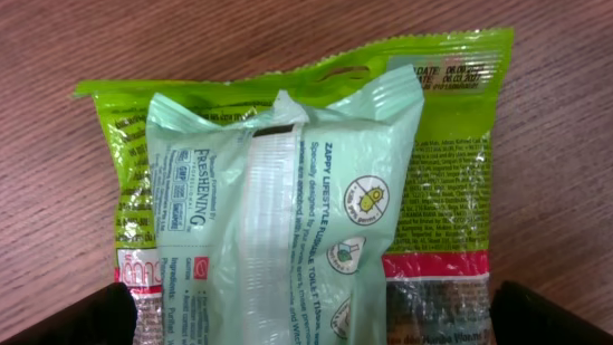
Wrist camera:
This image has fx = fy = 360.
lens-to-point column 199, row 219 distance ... 10 centimeters
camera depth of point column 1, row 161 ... 14 centimeters
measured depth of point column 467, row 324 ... 12 centimeters
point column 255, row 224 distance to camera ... 9 centimeters
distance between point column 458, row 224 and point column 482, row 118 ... 4 centimeters
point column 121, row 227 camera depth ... 12 centimeters
